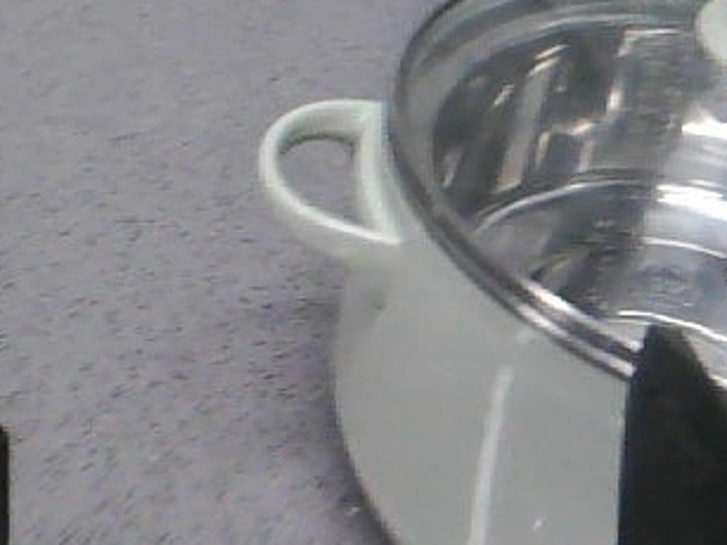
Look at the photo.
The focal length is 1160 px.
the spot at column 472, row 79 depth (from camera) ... 375 mm
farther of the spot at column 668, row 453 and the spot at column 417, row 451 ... the spot at column 417, row 451
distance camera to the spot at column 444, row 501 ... 328 mm
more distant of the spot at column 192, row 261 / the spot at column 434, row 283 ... the spot at column 192, row 261
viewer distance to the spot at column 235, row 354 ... 449 mm
